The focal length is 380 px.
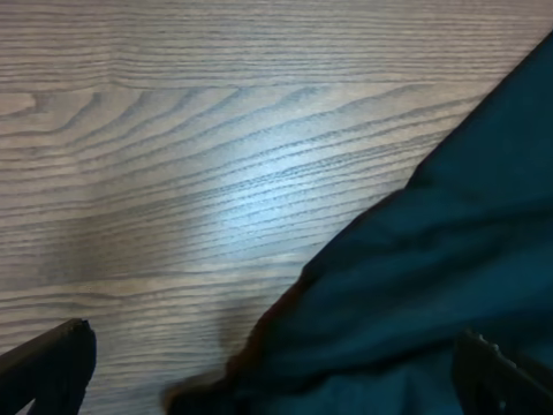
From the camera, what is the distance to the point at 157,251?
0.808ft

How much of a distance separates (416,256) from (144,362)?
0.196 metres

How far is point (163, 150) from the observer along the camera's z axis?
0.249 m

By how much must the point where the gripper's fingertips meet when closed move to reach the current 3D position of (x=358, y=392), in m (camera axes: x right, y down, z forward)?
(0.051, 0.078, 0.129)

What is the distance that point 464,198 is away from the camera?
0.940ft

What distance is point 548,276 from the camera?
27.0 centimetres

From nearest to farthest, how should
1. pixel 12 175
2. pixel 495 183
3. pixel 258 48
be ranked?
pixel 12 175 < pixel 258 48 < pixel 495 183

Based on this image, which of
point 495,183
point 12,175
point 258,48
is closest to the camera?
point 12,175

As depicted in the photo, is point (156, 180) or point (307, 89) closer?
point (156, 180)

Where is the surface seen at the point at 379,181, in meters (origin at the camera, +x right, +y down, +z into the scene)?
(0.077, -0.019, 0.279)

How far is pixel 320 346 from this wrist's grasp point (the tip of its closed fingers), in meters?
0.149

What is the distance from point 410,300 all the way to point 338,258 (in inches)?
2.15

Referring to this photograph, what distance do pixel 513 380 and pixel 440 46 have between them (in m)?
0.286

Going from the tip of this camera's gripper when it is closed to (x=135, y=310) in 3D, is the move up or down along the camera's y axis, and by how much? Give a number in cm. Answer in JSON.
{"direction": "down", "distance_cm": 3.3}

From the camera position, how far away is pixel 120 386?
0.239 meters

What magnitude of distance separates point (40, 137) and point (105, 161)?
4.1 cm

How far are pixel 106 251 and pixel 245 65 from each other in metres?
0.157

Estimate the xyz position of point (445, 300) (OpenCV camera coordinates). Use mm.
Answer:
(113, 62, 250)

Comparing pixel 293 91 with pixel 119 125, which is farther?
pixel 293 91

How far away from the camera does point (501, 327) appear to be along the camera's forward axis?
261 mm

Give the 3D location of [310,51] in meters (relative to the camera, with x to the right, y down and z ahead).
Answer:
(0.025, -0.114, 0.272)

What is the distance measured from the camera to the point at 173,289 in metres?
0.248

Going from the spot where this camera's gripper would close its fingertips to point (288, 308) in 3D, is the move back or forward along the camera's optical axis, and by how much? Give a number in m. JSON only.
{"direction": "forward", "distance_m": 0.156}

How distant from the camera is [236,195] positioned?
0.258 meters

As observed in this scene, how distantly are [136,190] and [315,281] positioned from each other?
0.133m

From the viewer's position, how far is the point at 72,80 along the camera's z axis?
0.240m

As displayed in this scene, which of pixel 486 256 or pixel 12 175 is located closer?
pixel 12 175
